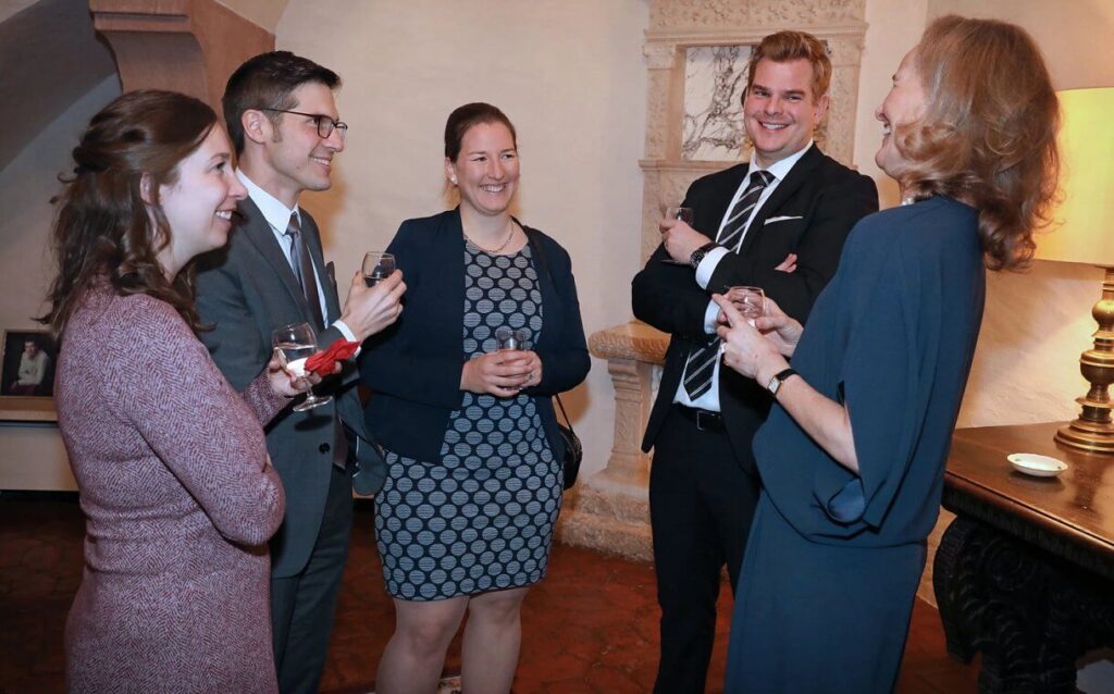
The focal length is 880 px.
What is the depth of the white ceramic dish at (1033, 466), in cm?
250.0
